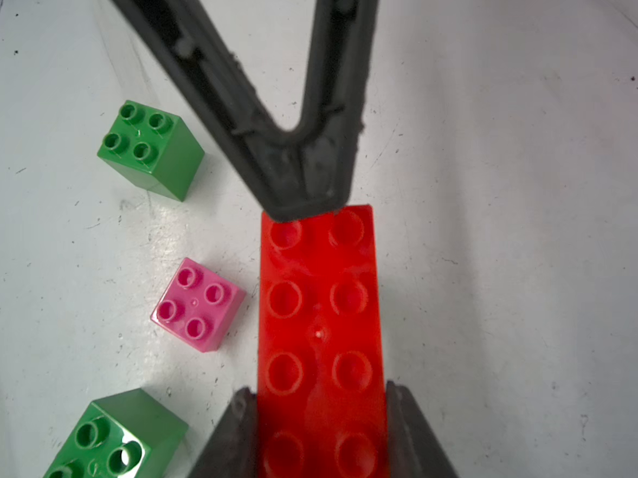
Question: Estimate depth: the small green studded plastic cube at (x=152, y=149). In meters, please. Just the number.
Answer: 0.175

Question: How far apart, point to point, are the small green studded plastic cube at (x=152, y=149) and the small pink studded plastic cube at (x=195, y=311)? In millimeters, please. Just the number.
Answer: 75

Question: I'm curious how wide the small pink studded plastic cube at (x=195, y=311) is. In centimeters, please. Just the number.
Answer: 3.4

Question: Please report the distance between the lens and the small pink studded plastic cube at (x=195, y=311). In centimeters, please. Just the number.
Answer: 17.2

